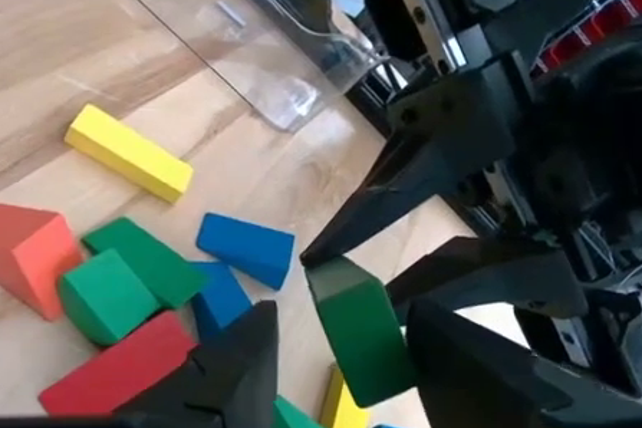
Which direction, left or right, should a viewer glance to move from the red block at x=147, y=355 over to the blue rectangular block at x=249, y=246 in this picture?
Right

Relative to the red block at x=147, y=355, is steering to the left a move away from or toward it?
Toward

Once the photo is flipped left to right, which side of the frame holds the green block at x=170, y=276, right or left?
Right

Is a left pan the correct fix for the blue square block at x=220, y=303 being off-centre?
Yes

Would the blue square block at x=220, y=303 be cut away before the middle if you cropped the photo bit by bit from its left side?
Yes

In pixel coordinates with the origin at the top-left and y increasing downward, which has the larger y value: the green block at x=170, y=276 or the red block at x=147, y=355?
The red block

